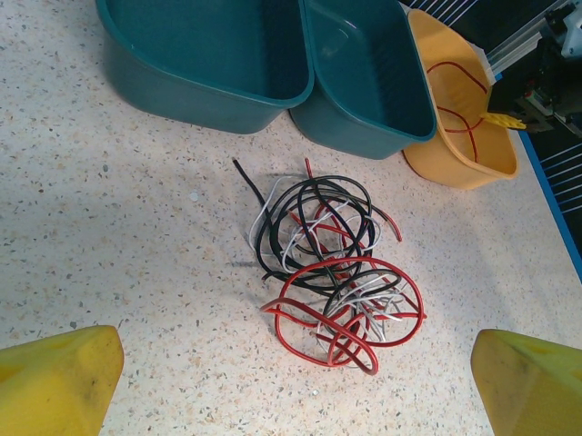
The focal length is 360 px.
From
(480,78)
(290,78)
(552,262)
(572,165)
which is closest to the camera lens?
(290,78)

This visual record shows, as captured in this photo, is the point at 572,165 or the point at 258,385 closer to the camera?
the point at 258,385

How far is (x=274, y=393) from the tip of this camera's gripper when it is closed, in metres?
0.18

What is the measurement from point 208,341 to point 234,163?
5.73 inches

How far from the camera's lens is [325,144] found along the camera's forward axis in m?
0.36

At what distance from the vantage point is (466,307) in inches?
15.62

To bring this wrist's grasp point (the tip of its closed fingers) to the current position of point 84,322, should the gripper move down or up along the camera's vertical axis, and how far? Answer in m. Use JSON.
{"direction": "down", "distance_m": 0.027}

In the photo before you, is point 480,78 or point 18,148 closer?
point 18,148

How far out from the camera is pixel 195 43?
1.069 feet

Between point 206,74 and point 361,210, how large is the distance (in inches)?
7.34

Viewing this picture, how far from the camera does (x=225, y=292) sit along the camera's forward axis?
257 millimetres

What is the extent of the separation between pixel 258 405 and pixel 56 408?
19.3 cm

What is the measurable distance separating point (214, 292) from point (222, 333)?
0.03 m

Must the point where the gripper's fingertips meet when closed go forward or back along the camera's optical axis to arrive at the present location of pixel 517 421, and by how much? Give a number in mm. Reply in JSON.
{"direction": "back", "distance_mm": 17}

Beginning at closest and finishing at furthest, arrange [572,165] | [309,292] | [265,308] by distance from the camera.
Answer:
[265,308], [309,292], [572,165]

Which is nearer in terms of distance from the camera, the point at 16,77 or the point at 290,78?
the point at 16,77

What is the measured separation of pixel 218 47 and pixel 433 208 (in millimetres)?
304

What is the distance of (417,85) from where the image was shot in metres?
0.41

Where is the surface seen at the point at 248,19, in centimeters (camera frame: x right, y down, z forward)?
(-4.5, -21.3, 37.7)

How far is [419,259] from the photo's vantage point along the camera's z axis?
386 mm

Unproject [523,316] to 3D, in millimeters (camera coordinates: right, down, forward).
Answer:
(300, 128, 452)

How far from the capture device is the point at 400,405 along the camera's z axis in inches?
11.85

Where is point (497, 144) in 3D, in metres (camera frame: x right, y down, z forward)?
(0.285, -0.100, 0.483)

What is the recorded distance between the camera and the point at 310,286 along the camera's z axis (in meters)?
0.27

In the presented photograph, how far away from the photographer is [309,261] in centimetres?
30.7

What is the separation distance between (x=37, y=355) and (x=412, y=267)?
1.156 feet

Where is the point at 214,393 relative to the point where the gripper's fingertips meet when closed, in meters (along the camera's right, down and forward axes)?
(-0.051, 0.080, 0.135)
